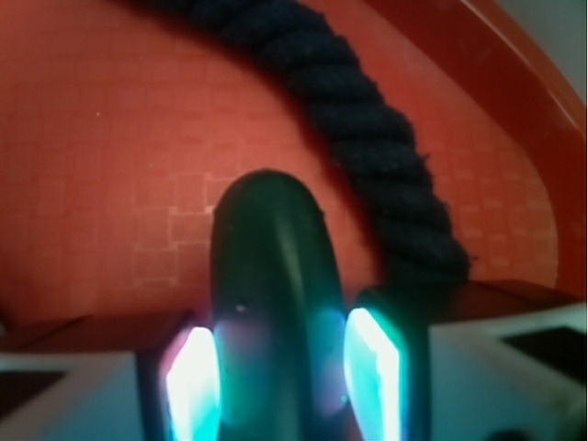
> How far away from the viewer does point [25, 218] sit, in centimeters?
7
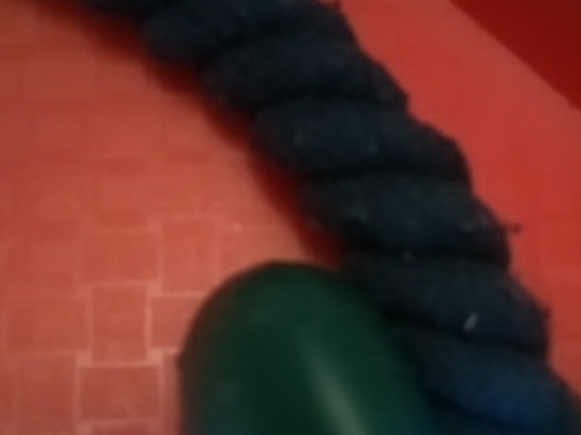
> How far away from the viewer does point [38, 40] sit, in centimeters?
9
